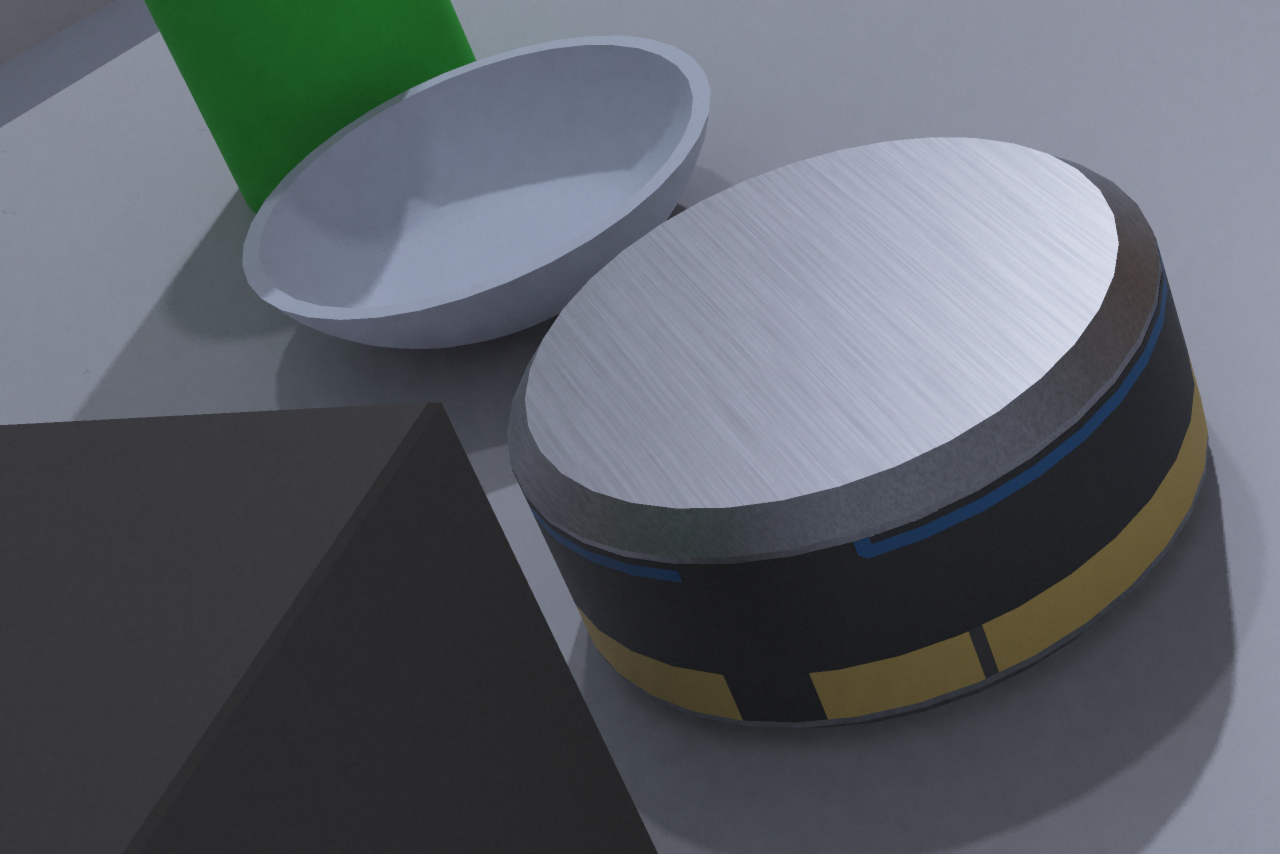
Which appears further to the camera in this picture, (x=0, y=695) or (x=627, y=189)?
(x=627, y=189)

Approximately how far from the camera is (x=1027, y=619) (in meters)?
0.300

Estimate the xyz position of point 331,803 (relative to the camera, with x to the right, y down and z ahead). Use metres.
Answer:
(-0.028, 0.034, 0.231)

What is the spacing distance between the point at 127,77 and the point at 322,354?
0.157 meters

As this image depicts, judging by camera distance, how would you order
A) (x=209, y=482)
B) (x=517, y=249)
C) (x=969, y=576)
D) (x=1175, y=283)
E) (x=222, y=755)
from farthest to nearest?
(x=517, y=249) > (x=1175, y=283) > (x=969, y=576) > (x=209, y=482) > (x=222, y=755)

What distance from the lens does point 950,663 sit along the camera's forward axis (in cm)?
30.0

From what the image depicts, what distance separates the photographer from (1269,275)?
0.356 meters

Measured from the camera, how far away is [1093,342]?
29.8 cm

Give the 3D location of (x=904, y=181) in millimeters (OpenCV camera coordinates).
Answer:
(35, -32, 340)

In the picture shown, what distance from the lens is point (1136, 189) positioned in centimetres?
38.6

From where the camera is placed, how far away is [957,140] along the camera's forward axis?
34.4cm

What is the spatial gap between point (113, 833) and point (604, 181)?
242 millimetres

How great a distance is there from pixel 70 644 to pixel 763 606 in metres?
0.090

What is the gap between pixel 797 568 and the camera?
0.960ft

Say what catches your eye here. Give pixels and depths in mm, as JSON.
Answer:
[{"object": "bowl", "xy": [482, 193], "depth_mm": 449}]

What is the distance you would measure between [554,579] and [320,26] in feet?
0.455

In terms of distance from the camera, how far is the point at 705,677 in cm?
31.0

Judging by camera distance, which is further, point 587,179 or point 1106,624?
point 587,179
